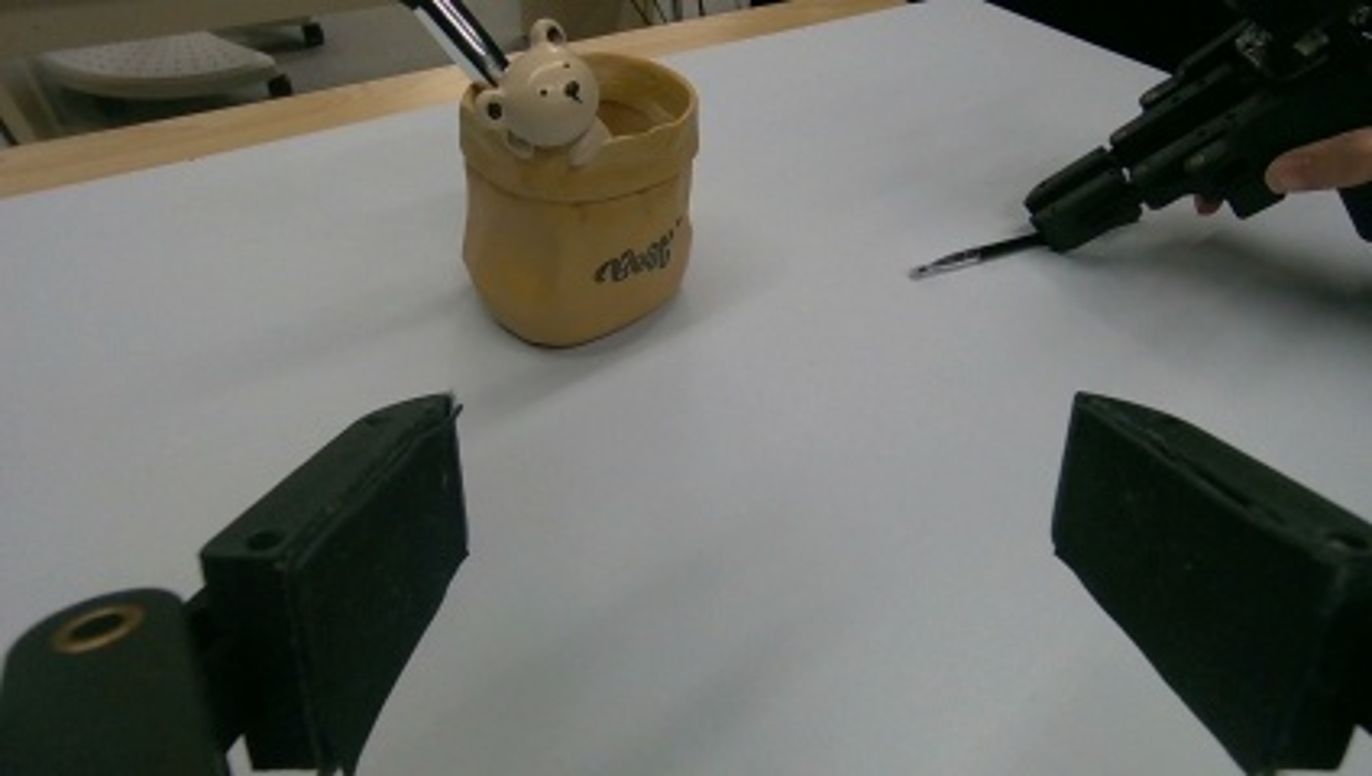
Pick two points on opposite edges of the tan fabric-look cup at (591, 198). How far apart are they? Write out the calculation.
True span ≈ 7.3 cm
Edge pixels: (470, 198), (687, 198)
Span in the image = 687 - 470 = 217 px
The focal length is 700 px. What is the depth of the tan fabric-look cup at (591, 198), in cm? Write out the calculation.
Depth = focal length · true span / span in the image = 700 · 7.3 / 217 = 23.5 cm
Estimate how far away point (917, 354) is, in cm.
27.1
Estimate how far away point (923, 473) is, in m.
0.229
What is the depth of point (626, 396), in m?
0.243
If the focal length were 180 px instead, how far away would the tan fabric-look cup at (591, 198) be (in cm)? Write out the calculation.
Depth = focal length · true span / span in the image = 180 · 7.3 / 217 = 6.1 cm
